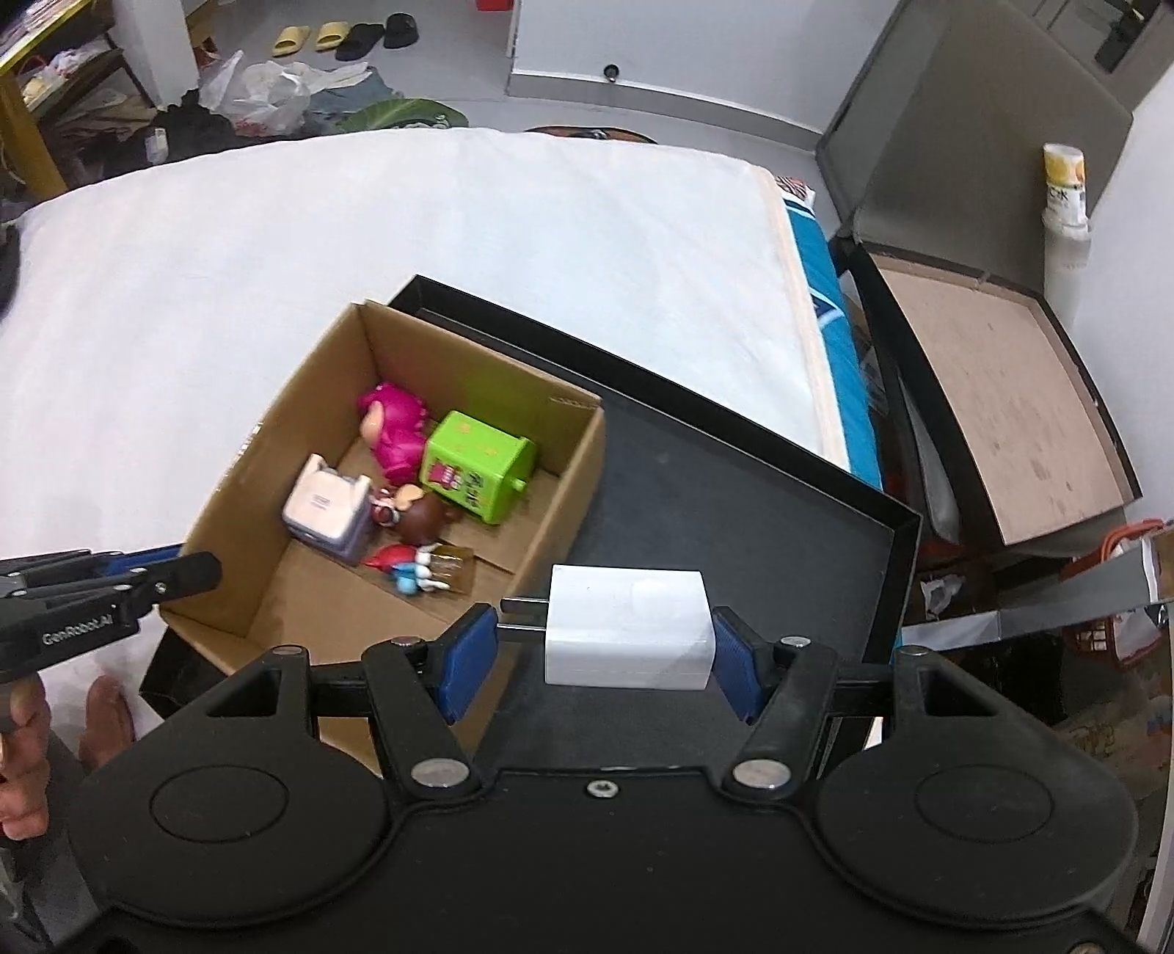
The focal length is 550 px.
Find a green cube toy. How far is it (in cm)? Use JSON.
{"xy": [475, 465], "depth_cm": 29.2}
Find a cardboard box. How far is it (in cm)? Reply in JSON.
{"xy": [283, 591], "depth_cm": 29.1}
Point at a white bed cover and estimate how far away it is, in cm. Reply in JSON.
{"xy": [173, 296], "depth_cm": 36.2}
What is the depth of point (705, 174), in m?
0.504
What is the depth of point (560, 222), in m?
0.451
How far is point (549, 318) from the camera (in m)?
0.411
